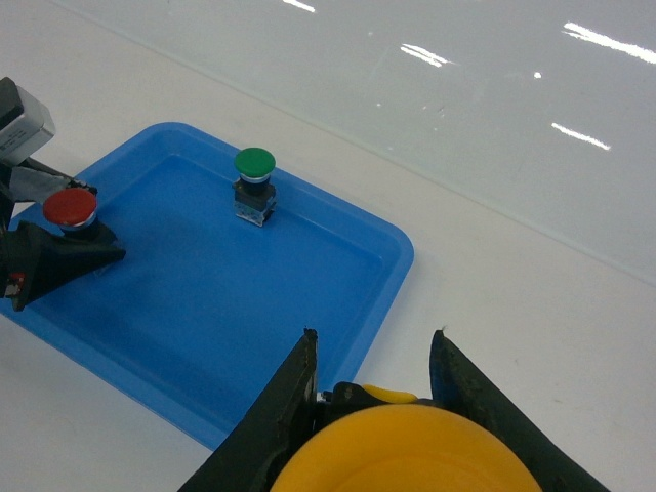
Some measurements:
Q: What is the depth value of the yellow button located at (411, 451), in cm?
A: around 6.3 cm
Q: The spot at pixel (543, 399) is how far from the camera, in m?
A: around 0.372 m
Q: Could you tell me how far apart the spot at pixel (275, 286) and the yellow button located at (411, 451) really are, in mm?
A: around 337 mm
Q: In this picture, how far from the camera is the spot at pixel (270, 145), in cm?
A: around 51.9 cm
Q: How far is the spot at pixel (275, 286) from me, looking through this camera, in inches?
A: around 15.4 in
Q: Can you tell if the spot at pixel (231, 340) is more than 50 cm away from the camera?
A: no
